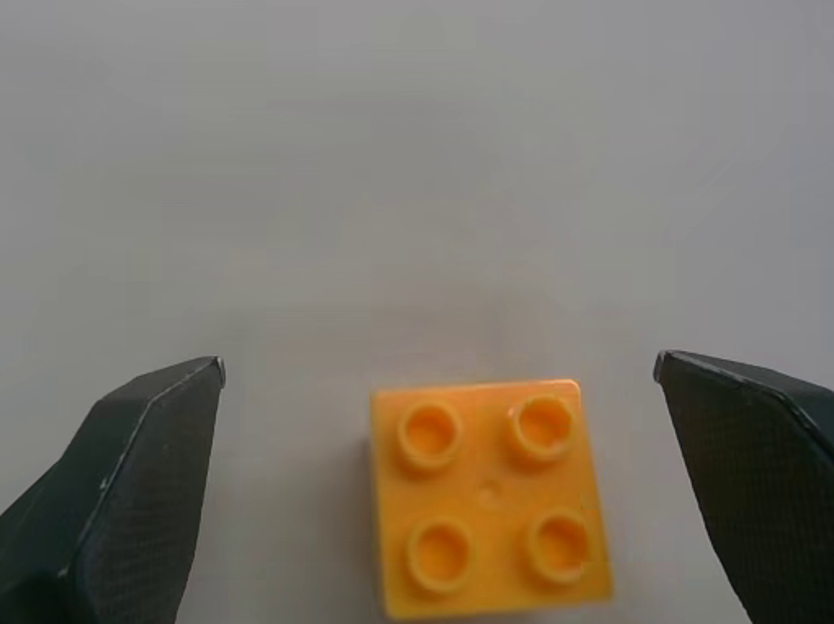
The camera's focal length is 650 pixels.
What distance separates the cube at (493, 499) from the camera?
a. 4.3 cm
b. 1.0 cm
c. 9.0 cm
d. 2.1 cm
c.
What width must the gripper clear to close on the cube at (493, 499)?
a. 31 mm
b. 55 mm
a.
